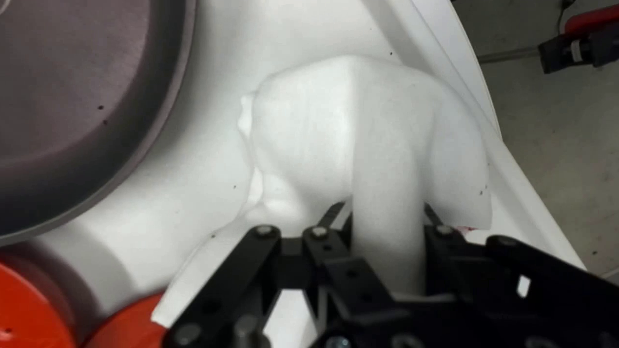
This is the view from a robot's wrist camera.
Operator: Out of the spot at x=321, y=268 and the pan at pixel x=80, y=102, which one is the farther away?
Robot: The pan at pixel x=80, y=102
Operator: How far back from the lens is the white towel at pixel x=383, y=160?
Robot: About 14.6 cm
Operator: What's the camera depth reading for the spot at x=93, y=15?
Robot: About 23.1 cm
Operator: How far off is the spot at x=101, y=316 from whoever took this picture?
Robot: About 28.8 cm
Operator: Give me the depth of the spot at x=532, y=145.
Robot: About 122.2 cm
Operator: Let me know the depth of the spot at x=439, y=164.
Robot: About 16.8 cm
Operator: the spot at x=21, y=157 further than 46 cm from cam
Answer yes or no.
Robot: No
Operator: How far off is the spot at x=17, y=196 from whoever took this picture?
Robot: About 23.8 cm
